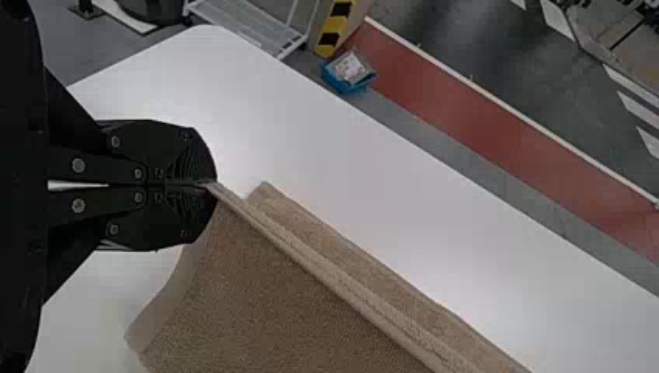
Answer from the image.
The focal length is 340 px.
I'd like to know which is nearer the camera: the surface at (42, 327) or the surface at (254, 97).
The surface at (42, 327)
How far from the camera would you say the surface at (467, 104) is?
2510 mm
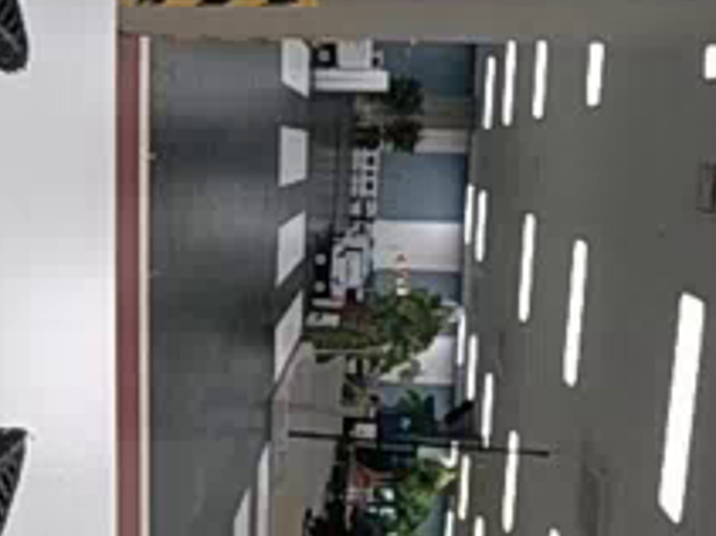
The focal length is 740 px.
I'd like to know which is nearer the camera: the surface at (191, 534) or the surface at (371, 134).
The surface at (191, 534)
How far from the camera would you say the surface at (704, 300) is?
4015 mm
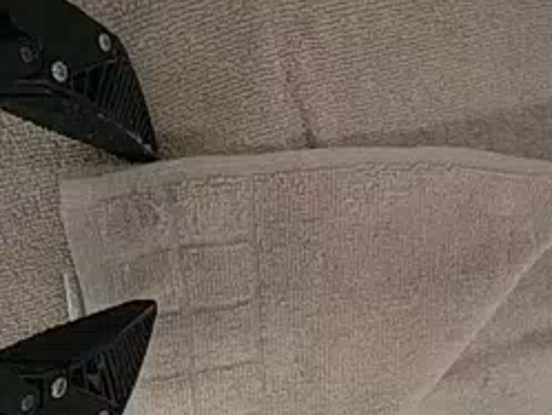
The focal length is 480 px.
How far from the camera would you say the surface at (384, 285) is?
235 mm
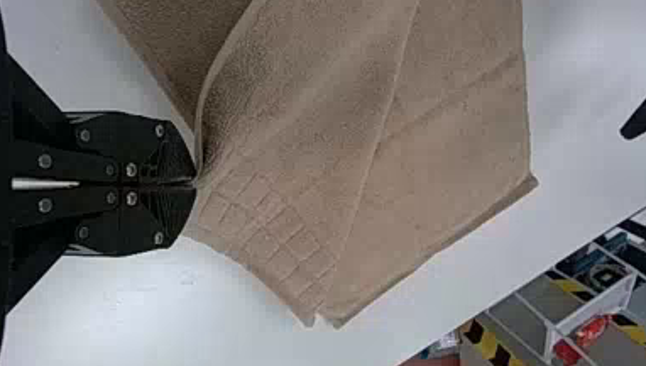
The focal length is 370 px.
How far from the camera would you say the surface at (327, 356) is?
485 mm
